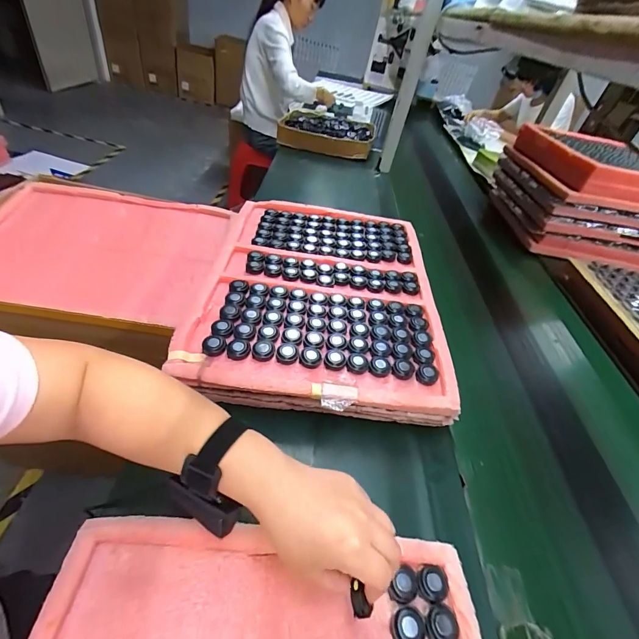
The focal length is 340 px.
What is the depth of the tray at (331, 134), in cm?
134.8
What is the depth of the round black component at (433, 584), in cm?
32.9
